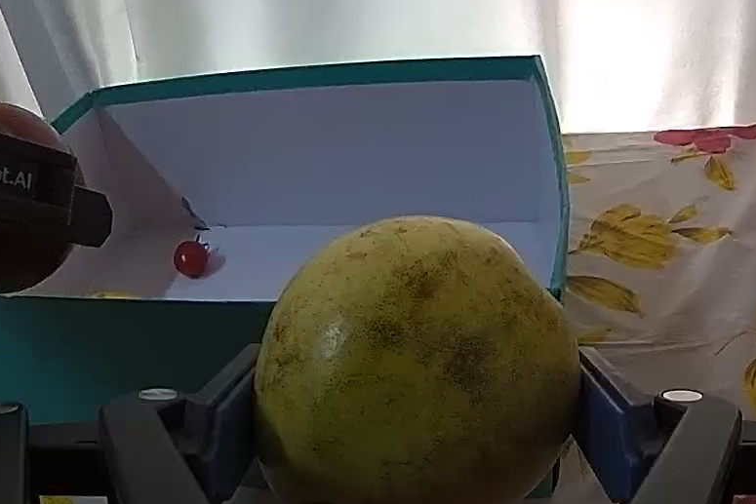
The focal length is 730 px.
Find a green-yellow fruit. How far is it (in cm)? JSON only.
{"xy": [419, 368], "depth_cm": 9.6}
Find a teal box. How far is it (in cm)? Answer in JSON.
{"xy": [279, 158], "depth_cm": 44.1}
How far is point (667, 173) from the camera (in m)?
0.477
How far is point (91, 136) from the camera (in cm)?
43.2
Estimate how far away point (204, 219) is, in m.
0.474
